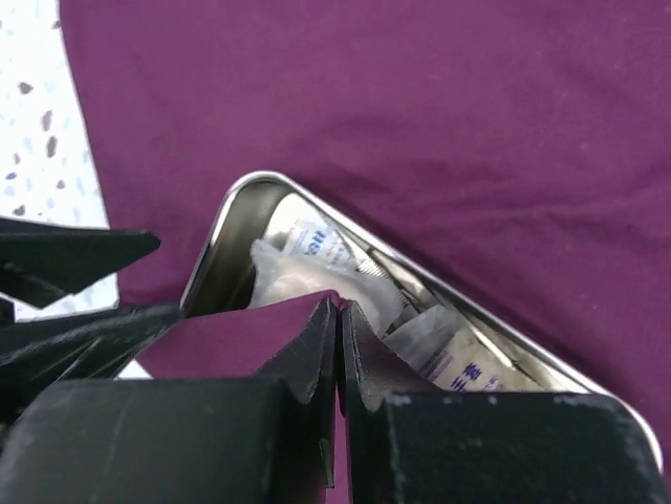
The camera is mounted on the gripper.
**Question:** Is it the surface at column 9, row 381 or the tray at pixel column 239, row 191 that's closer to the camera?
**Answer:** the surface at column 9, row 381

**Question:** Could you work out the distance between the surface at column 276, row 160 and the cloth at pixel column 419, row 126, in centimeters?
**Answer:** 9.4 cm

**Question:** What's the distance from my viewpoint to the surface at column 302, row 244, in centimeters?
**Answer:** 24.5 cm

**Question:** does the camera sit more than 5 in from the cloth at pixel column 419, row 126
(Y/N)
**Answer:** Y

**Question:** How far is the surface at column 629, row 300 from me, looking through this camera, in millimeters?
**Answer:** 195 mm

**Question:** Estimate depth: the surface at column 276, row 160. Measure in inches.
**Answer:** 10.4 in

